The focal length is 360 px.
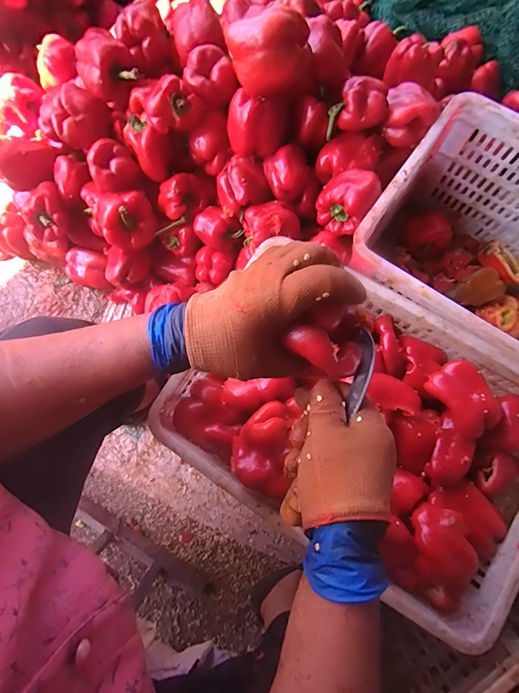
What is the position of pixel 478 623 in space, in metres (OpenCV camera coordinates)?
(0.269, 0.340, 0.441)

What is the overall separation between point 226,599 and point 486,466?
0.540 metres

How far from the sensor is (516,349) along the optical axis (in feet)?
1.630

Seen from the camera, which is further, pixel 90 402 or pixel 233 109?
pixel 233 109

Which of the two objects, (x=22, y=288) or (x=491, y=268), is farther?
(x=22, y=288)

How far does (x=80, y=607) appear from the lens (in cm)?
22.2

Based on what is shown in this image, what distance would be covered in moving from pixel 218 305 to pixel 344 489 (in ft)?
0.519

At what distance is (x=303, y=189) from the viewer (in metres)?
0.643

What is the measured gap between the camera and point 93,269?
0.786 m

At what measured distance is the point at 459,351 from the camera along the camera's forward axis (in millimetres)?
527

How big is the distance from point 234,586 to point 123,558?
0.233 metres

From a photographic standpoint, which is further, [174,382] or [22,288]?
[22,288]

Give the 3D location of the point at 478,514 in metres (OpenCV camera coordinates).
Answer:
(0.303, 0.232, 0.495)

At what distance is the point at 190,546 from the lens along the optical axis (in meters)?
0.726

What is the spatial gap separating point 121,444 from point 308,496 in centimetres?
62.6

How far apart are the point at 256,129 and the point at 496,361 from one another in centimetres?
51.6

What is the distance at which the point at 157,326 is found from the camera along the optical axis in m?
0.283

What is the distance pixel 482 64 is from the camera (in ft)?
2.738

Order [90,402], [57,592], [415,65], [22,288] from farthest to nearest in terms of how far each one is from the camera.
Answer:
[22,288], [415,65], [90,402], [57,592]

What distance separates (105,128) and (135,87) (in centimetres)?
9.5

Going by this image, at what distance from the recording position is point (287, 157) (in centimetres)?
60.3

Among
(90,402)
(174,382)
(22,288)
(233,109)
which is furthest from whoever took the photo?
(22,288)

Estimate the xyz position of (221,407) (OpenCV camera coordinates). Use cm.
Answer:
(-5.6, 8.9, 52.1)
